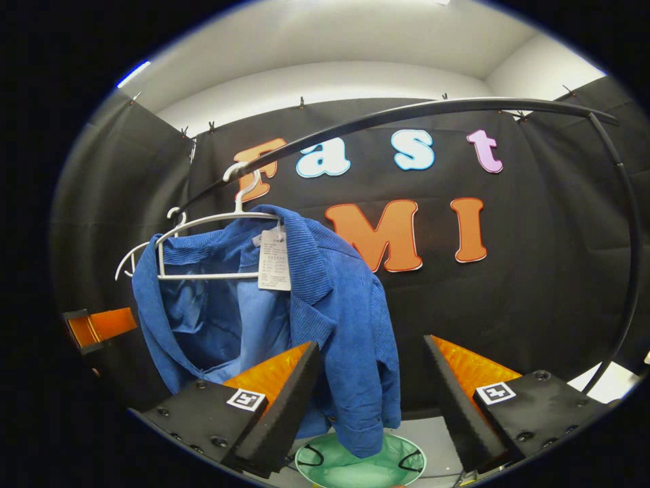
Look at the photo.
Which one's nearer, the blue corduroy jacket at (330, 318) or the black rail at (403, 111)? The black rail.
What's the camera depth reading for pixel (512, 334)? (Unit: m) 0.690 meters.
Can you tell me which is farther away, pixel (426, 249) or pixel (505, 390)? Pixel (426, 249).
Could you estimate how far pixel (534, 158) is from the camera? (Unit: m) 0.783 meters.
